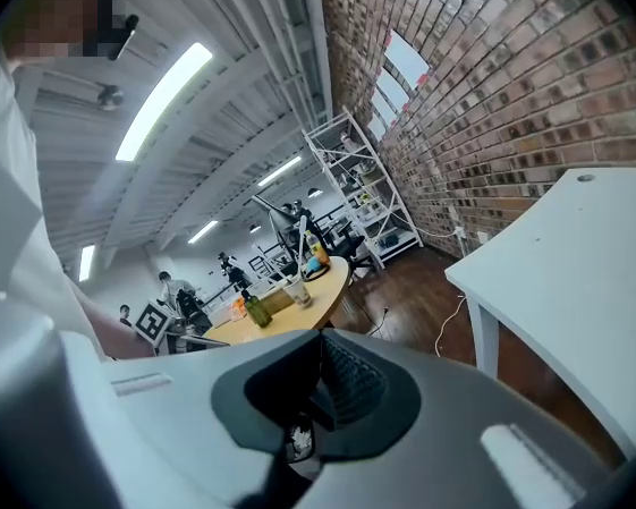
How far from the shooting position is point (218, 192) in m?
3.34

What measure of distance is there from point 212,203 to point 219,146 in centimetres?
174.0

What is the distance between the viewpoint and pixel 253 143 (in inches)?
115.82

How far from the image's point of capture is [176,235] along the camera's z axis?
4.08 m

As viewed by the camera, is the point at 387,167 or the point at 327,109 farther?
the point at 327,109

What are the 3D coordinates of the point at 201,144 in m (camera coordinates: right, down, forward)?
(-1.960, -1.818, 2.216)

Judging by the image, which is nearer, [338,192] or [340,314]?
[340,314]

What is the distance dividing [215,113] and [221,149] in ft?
3.05

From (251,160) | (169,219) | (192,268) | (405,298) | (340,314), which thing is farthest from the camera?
(192,268)

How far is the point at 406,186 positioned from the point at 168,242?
5.51 m

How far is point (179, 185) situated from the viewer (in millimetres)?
2810

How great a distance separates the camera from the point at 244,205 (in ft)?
14.25

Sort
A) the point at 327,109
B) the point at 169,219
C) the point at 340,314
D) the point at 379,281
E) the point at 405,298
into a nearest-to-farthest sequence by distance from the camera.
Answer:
the point at 405,298 < the point at 340,314 < the point at 379,281 < the point at 327,109 < the point at 169,219

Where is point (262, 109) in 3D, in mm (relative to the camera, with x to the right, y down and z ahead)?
(-945, -2424, 2253)

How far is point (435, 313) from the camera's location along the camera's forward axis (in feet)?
3.45

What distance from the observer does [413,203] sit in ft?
5.43

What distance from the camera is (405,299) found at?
1394 millimetres

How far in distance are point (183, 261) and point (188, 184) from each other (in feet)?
7.57

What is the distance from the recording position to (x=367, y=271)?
232.4 cm

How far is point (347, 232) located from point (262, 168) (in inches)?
125.90

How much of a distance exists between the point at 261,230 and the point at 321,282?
4.19 m

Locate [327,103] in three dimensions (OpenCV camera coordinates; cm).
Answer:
(14.0, -250.1, 225.6)

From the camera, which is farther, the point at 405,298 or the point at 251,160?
the point at 251,160
